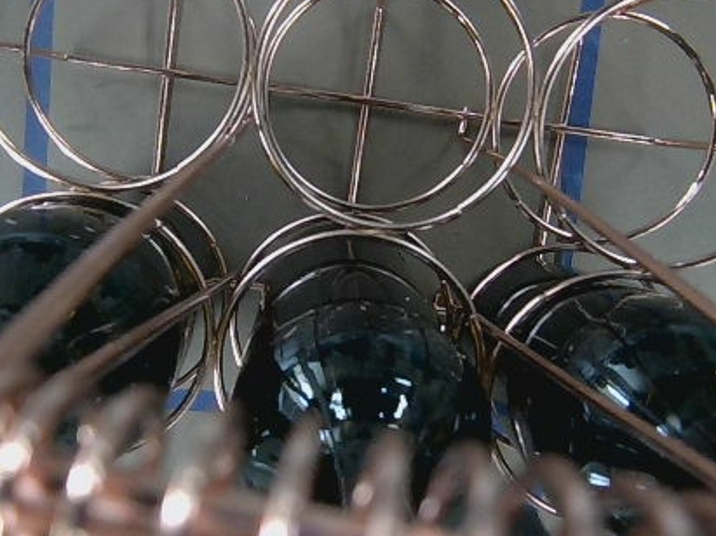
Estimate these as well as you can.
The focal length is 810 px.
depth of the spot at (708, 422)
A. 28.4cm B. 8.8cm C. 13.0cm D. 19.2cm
D.

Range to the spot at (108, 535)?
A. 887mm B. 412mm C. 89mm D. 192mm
C.

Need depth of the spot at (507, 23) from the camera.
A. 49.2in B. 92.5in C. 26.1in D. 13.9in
D.

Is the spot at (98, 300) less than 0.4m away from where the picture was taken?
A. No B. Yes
B.

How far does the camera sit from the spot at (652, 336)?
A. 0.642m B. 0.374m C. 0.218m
C.

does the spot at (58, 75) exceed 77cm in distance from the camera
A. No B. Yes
A.

